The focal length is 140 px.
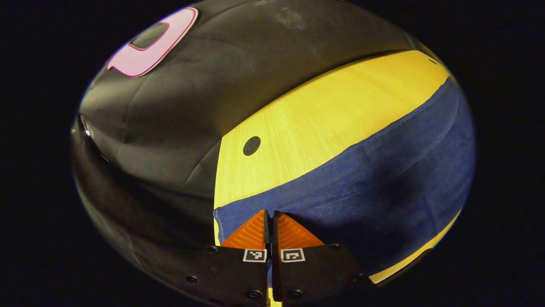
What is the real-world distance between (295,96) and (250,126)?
155 millimetres

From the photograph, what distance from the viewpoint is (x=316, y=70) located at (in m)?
0.30

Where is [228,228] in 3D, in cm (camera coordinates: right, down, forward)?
(-8.4, 15.7, 21.7)

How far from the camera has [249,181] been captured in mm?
264

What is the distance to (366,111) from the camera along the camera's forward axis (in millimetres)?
179

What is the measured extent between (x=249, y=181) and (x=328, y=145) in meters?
0.17

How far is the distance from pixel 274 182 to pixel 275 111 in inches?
8.32

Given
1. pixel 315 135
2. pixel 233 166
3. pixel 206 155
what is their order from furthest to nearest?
pixel 206 155
pixel 233 166
pixel 315 135

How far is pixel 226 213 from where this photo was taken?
0.778 ft

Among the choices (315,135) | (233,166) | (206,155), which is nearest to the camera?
(315,135)

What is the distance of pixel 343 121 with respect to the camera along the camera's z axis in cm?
20.0

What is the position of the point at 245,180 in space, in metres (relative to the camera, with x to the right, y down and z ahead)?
(-0.056, 0.058, 0.273)

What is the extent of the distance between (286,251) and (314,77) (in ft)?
1.42

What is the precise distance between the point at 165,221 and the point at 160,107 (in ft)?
1.57

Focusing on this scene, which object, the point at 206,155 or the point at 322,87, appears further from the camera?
the point at 206,155

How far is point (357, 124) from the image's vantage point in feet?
0.59

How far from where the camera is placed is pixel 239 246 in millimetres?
73

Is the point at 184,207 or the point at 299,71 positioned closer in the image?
the point at 299,71

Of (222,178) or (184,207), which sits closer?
(222,178)

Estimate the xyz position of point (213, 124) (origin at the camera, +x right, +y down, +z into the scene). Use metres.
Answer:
(-0.183, -0.111, 0.385)

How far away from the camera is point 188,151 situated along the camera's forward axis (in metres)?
0.43

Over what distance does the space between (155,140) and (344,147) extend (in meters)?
0.54

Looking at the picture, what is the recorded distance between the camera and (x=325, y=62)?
281 millimetres
